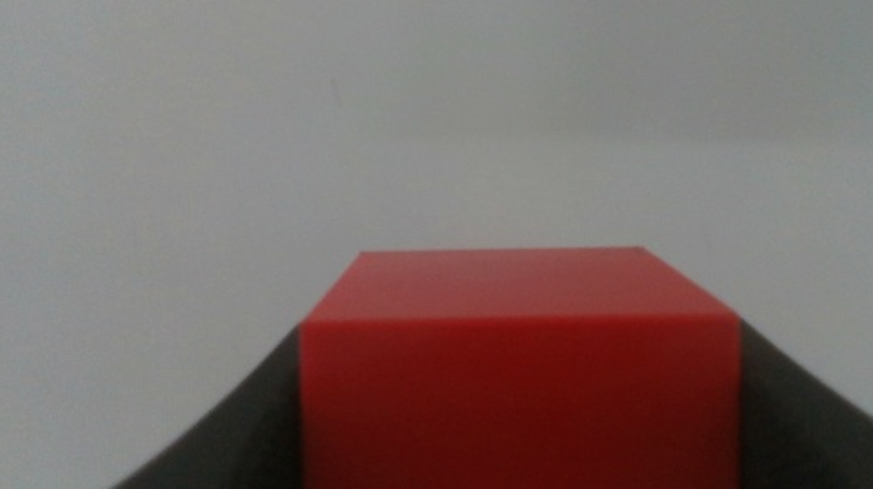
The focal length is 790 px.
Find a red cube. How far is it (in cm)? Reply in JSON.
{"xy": [516, 368], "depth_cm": 10.2}
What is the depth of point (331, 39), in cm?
20.5
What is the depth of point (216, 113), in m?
0.203
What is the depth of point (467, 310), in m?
0.108
